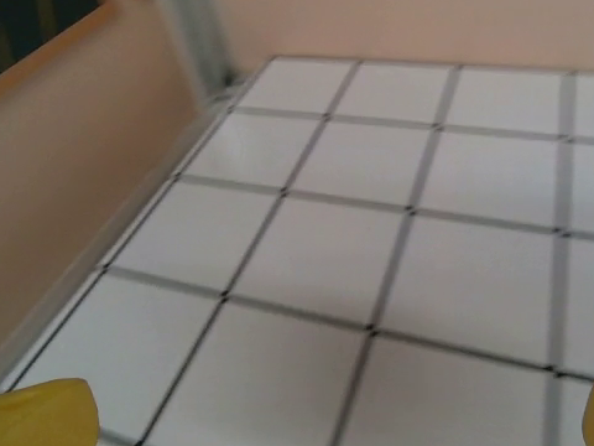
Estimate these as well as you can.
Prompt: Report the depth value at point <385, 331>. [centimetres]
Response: Roughly 28.2cm

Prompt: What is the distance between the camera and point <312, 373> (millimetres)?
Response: Roughly 273mm

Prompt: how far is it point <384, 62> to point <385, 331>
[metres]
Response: Roughly 0.310m

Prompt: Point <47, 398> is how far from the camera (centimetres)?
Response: Roughly 8.5cm

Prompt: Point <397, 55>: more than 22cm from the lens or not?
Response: Yes

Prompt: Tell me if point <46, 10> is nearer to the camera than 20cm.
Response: No

